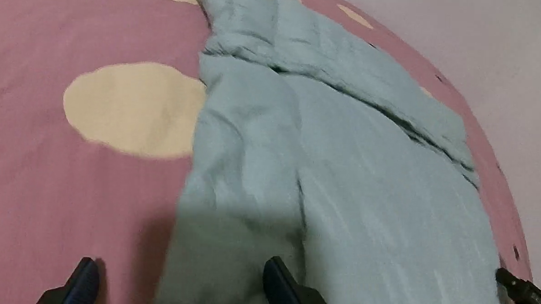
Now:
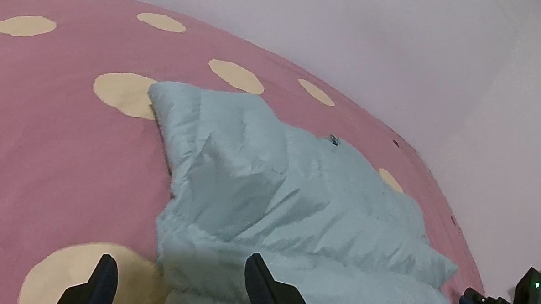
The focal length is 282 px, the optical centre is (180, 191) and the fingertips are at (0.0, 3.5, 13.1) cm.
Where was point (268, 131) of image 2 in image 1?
[300, 11]
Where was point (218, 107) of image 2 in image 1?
out of view
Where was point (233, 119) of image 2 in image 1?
out of view
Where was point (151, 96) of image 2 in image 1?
out of view
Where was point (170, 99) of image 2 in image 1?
out of view
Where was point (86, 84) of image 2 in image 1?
out of view
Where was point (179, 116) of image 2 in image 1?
out of view
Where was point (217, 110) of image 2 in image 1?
out of view
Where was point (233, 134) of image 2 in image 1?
[267, 6]
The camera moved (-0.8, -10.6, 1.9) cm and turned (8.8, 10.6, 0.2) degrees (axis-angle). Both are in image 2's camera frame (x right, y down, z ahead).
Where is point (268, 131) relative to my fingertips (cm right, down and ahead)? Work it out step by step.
In image 1: (300, 11)
Lens distortion: too large to triangulate
Depth ~ 31.2 cm
Right of the camera ~ 10.3 cm
Down from the camera ~ -7.0 cm
Offset = (right, down, depth) - fingertips = (10.3, -7.0, 31.2) - (0.0, 3.5, 13.1) = (10.3, -10.5, 18.1) cm
Between the fingers? no
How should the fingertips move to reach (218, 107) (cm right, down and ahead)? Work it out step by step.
In image 1: out of view, so can't triangulate
Depth ~ 29.5 cm
Right of the camera ~ 4.1 cm
Down from the camera ~ -9.1 cm
Offset = (right, down, depth) - fingertips = (4.1, -9.1, 29.5) - (0.0, 3.5, 13.1) = (4.1, -12.6, 16.4) cm
Between the fingers? no
